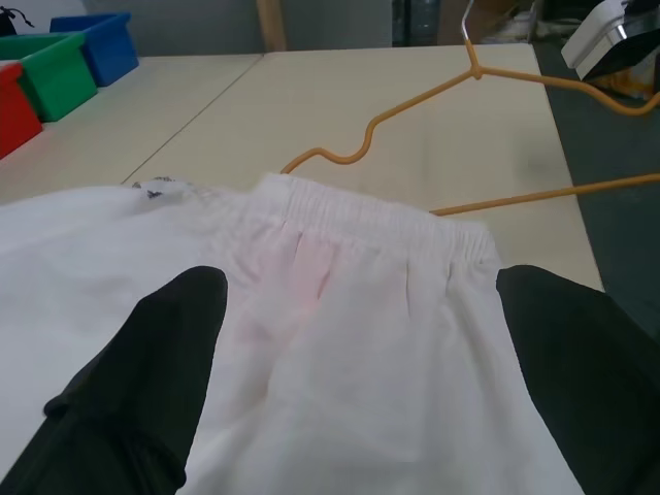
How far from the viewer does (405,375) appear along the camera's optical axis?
0.650 ft

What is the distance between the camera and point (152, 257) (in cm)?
25.4

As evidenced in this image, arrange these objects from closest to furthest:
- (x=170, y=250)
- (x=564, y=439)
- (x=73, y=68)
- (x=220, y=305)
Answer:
(x=564, y=439) < (x=220, y=305) < (x=170, y=250) < (x=73, y=68)

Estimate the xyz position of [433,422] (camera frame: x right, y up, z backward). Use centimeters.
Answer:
(4.6, -7.7, -18.1)

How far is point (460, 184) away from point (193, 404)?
30.3cm

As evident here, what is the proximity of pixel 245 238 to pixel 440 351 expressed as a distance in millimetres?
144

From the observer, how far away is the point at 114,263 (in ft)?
0.806

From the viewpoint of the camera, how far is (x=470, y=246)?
0.262 m

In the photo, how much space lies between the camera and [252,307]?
233 mm

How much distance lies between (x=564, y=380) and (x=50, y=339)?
0.775ft

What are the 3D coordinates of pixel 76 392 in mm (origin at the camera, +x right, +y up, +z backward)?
(-38, -21, -61)

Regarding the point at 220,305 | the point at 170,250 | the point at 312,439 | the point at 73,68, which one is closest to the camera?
the point at 220,305

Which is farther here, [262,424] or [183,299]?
[262,424]

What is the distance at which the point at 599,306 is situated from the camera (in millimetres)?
73

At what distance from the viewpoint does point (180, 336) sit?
2.87 inches

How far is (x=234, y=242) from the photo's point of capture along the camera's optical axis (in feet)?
0.893

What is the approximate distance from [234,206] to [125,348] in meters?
0.243

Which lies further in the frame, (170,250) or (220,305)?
(170,250)

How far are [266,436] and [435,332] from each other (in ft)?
0.323

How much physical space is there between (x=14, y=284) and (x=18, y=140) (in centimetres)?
33.6

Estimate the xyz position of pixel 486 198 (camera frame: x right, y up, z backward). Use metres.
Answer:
(0.121, 0.041, -0.317)

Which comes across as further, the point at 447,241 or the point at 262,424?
the point at 447,241

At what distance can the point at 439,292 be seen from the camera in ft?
0.763
